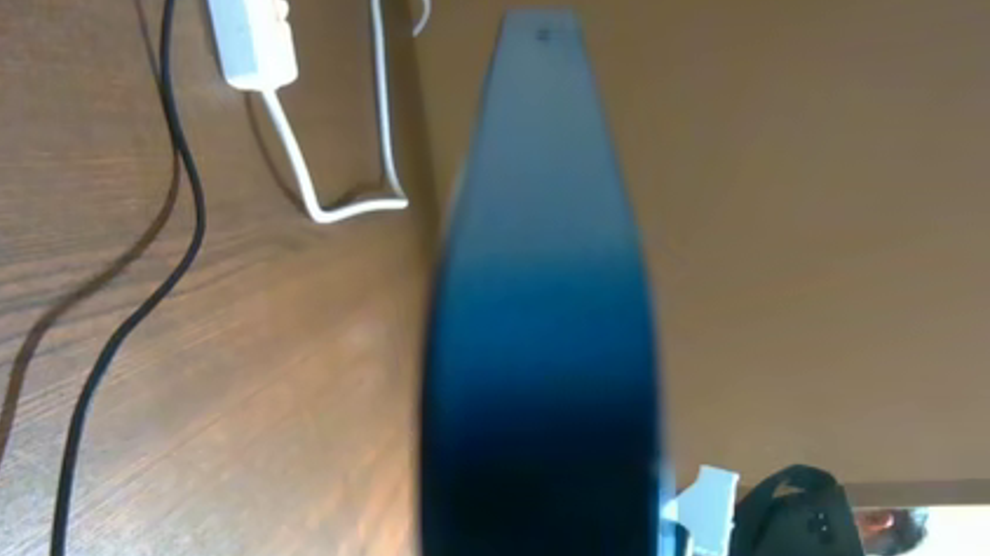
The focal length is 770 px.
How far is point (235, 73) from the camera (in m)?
0.45
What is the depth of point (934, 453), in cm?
91.7
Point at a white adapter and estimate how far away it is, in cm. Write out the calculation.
Pixel: (266, 41)
Opposite edges: (212, 15), (284, 0)
Size in the image = √((284 − 212)² + (15 − 0)²) = 74 px
Actual size ≈ 4.6 cm
Depth = focal length × actual size / size in the image = 770 × 4.6 / 74 = 47.9 cm
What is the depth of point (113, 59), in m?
0.36
